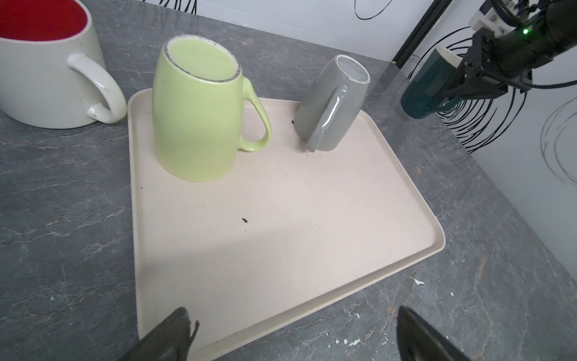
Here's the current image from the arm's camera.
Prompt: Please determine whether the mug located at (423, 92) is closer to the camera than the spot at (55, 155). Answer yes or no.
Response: no

